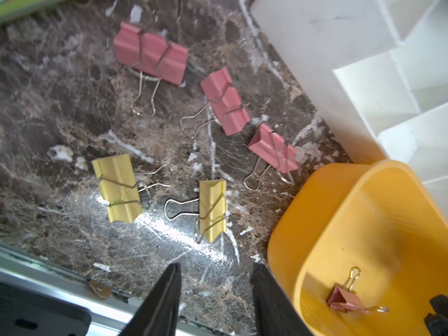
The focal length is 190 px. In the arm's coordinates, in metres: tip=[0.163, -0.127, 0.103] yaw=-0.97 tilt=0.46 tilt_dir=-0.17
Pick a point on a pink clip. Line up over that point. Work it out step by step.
Pink clip: pixel (145, 51)
Spot straight below the gripper: (184, 208)
Gap right in the picture ≈ -0.029 m
Gap up in the picture ≈ 0.122 m
Picture right, in the arm's axes = (cos(yaw), sin(yaw)) = (cos(-0.97), sin(-0.97)) = (0.565, -0.825)
Picture up, in the arm's axes = (-sin(yaw), cos(yaw)) = (0.825, 0.565)
Move = gap right * picture right + gap up * picture up = -0.029 * (0.565, -0.825) + 0.122 * (0.825, 0.565) = (0.084, 0.093) m
Target = tip + move = (0.163, -0.127) + (0.084, 0.093) = (0.247, -0.034) m
Length of the move = sqrt(0.084^2 + 0.093^2) = 0.125 m
Lined up before moving (within 0.02 m)? 0.125 >= 0.02, so no
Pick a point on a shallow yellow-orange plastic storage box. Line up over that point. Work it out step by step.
Shallow yellow-orange plastic storage box: pixel (363, 217)
Spot straight below the gripper: (184, 208)
Gap right in the picture ≈ 0.235 m
Gap up in the picture ≈ -0.034 m
Picture right, in the arm's axes = (cos(yaw), sin(yaw)) = (cos(-0.97), sin(-0.97)) = (0.565, -0.825)
Picture up, in the arm's axes = (-sin(yaw), cos(yaw)) = (0.825, 0.565)
Move = gap right * picture right + gap up * picture up = 0.235 * (0.565, -0.825) + (-0.034) * (0.825, 0.565) = (0.105, -0.213) m
Target = tip + move = (0.163, -0.127) + (0.105, -0.213) = (0.268, -0.340) m
Length of the move = sqrt(0.105^2 + (-0.213)^2) = 0.237 m
Lined up before moving (within 0.02 m)? 0.237 >= 0.02, so no
